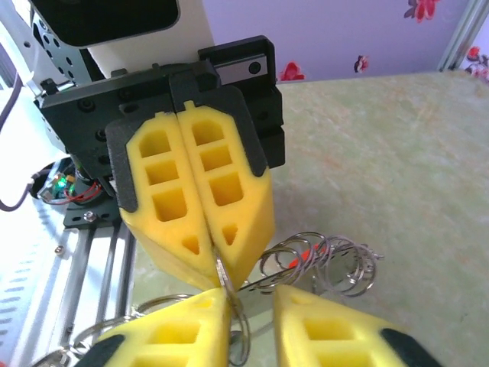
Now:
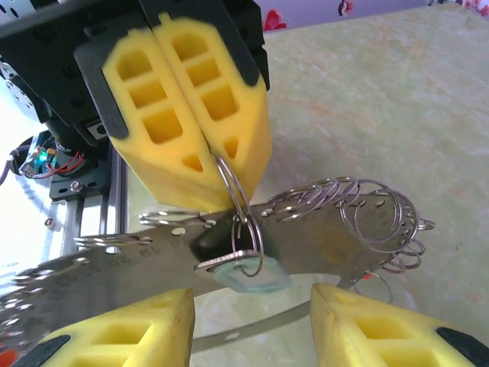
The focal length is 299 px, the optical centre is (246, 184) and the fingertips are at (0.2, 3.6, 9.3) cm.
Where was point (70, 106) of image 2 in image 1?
[97, 162]
